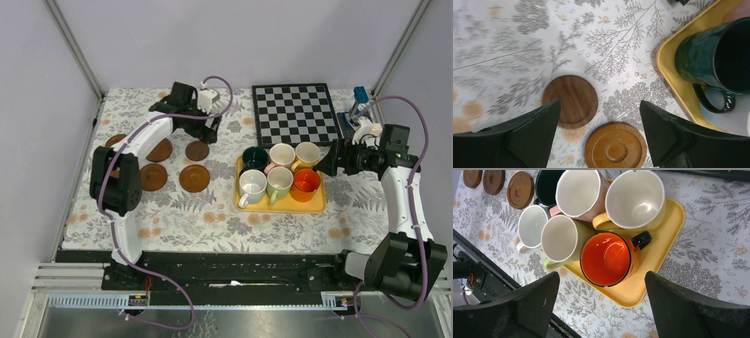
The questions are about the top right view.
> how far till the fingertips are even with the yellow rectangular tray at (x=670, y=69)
10 cm ahead.
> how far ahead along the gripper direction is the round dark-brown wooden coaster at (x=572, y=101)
I'd say 5 cm.
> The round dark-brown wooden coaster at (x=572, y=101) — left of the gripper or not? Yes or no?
yes
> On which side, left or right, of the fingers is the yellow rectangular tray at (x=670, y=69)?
For the yellow rectangular tray at (x=670, y=69), it's right.
